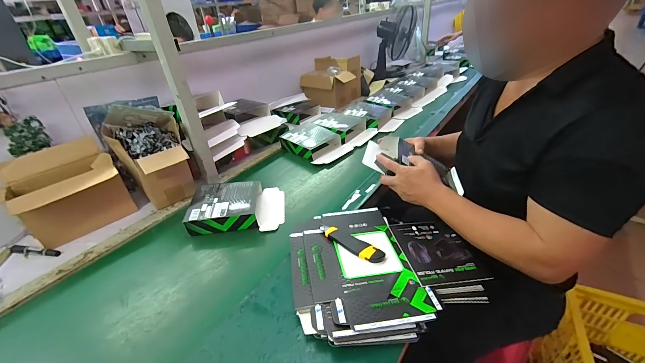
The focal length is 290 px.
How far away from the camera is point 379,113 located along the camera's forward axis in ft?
4.455

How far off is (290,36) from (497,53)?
1813 millimetres

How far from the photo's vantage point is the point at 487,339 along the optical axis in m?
0.719

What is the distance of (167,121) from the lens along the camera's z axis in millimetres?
950

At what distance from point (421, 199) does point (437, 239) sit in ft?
0.333

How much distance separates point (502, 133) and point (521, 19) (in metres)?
0.234

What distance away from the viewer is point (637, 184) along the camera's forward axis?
44.3 centimetres

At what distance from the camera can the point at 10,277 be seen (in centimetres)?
69.1

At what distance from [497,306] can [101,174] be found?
3.556 feet

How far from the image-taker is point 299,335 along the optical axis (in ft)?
1.675

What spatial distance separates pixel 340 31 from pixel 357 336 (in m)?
2.238

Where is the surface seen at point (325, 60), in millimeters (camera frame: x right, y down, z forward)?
(15, -662, 1565)

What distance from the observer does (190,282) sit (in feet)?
2.106

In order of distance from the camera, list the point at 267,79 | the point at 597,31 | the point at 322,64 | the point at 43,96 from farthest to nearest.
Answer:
the point at 267,79, the point at 322,64, the point at 43,96, the point at 597,31

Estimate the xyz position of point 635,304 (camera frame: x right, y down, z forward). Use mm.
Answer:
(1015, 397, 926)

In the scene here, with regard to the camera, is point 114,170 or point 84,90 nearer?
point 114,170

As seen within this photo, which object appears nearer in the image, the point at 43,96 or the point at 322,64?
the point at 43,96

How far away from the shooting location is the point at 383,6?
2412 mm

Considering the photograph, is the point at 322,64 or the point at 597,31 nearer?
the point at 597,31

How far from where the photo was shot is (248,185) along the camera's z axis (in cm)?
83.8

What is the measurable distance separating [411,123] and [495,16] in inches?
26.79

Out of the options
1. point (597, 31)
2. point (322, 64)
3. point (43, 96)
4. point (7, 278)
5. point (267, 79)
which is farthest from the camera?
point (267, 79)

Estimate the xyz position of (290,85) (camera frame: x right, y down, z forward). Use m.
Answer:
(-0.260, -0.774, 2.300)
